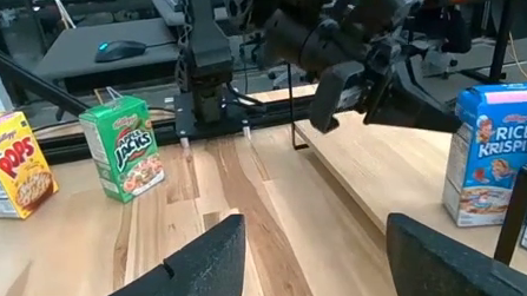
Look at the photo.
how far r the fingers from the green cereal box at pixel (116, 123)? 0.412 m, roughly.
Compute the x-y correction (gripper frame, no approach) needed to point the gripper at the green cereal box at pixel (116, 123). It's 0.214 m to the left and 0.062 m down in the gripper's frame.
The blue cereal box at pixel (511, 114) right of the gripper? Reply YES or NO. YES
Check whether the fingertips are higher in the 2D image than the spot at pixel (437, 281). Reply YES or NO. YES.
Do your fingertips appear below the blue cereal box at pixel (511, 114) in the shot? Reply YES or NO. YES.
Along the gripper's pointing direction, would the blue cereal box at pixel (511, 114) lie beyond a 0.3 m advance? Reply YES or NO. NO
